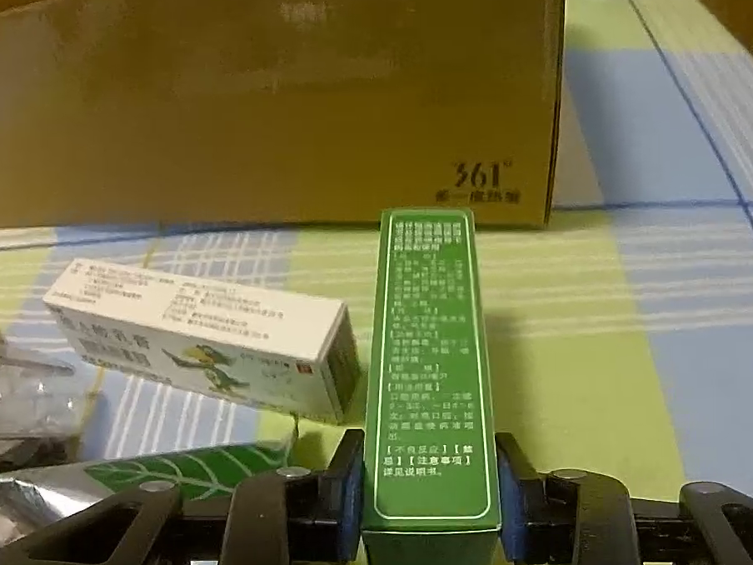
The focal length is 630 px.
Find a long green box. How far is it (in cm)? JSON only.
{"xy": [431, 372], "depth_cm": 13.1}
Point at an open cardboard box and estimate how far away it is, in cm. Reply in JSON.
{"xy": [264, 88], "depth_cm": 23.2}
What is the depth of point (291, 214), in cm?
28.1
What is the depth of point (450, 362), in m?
0.133
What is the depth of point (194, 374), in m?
0.217
